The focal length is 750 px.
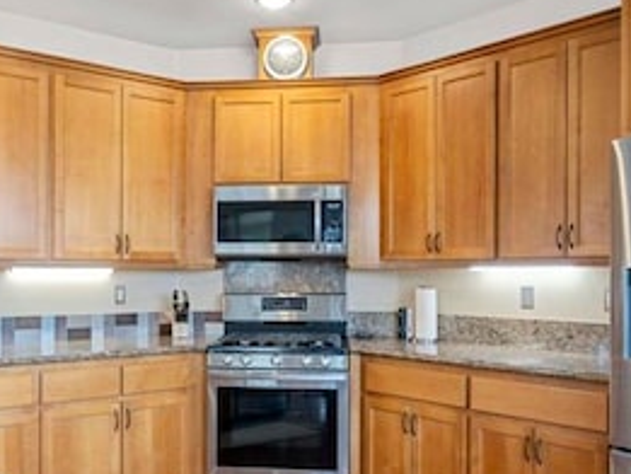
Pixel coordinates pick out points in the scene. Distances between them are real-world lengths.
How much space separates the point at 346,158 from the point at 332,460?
5.37ft

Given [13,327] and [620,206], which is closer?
[620,206]

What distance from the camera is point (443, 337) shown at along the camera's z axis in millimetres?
4240

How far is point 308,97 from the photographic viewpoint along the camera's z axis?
13.9 feet

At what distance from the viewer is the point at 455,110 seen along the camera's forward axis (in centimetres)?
392

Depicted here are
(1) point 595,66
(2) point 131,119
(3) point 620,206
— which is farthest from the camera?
(2) point 131,119

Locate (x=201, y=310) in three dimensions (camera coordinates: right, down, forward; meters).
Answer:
(-0.72, 0.46, 4.58)

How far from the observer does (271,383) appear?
3.88 meters

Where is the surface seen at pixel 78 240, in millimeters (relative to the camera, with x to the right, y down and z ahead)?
(-1244, 21, 3820)

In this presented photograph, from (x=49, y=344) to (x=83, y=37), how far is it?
1725mm

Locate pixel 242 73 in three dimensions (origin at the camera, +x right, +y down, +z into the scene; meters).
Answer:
(-0.45, -0.97, 4.52)

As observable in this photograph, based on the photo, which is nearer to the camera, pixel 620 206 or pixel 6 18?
pixel 620 206

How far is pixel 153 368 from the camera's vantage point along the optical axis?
382cm

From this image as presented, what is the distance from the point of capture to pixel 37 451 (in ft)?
11.0

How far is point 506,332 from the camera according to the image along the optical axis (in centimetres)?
397

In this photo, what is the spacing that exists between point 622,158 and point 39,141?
263 cm

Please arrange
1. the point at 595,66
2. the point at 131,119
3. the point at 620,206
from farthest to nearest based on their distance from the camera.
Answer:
the point at 131,119, the point at 595,66, the point at 620,206

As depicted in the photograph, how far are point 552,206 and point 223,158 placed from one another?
1778 mm

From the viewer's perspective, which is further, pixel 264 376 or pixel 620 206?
pixel 264 376

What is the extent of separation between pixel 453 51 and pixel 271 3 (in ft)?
3.42

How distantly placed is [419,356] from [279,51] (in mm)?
1864

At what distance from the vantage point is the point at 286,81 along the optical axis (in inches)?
167

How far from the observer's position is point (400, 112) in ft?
13.7
